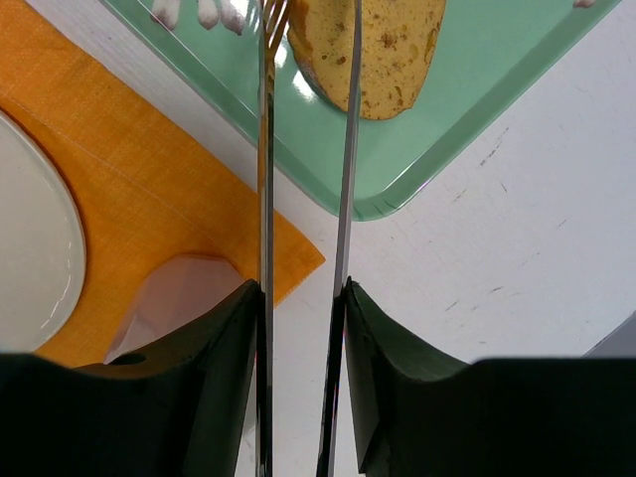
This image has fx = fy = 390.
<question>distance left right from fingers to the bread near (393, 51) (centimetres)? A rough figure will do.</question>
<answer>5 centimetres right</answer>
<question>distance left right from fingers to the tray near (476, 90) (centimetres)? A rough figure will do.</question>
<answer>11 centimetres right</answer>
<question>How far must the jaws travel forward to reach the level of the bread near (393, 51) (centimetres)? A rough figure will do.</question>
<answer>14 centimetres</answer>
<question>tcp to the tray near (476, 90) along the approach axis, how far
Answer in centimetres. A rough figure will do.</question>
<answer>17 centimetres</answer>
